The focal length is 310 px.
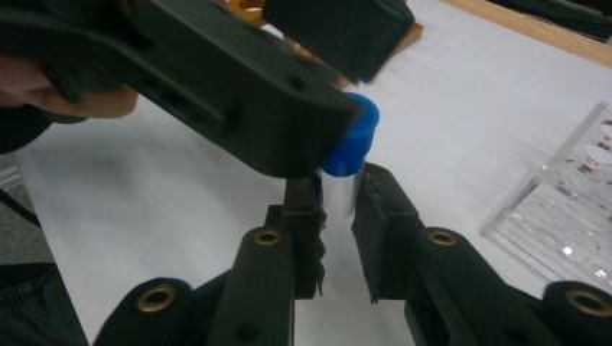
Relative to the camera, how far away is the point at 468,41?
0.359 m

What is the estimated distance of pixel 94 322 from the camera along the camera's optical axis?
0.179 metres

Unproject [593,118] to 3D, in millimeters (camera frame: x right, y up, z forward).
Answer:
(167, 32, 180)

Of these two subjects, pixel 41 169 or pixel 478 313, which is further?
pixel 41 169

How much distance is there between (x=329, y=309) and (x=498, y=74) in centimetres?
29.5

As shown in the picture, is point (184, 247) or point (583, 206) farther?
point (184, 247)

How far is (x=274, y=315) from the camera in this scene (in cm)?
5.1

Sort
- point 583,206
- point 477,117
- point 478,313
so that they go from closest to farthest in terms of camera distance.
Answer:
point 478,313
point 583,206
point 477,117

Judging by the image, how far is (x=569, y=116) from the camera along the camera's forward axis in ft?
0.930

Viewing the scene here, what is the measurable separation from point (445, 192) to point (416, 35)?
0.203 meters

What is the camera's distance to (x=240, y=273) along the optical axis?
6.0cm

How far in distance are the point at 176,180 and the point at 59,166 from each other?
0.099 metres

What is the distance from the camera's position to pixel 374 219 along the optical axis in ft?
0.262

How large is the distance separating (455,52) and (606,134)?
0.674 ft

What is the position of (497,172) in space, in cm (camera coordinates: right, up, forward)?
(15.2, 0.1, 24.6)

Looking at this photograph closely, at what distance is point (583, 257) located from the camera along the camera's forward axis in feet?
0.639

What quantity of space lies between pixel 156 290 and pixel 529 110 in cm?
34.0

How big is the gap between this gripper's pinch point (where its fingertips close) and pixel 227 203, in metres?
0.133

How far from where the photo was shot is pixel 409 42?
34.7 centimetres

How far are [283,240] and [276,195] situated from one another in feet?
0.535

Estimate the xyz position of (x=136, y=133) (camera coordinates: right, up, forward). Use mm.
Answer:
(-146, 35, 271)

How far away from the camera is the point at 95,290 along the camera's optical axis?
0.625 feet

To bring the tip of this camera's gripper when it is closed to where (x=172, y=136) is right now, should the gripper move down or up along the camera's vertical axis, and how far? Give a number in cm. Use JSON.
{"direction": "up", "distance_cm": 4.0}

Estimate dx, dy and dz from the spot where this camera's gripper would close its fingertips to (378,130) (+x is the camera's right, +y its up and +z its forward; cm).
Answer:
(5.6, 4.6, 16.1)

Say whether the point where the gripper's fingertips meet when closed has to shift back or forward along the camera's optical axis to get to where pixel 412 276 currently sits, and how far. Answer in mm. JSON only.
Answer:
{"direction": "back", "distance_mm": 35}

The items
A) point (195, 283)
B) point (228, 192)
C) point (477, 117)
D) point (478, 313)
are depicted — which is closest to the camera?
point (478, 313)

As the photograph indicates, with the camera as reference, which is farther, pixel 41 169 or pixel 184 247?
pixel 41 169
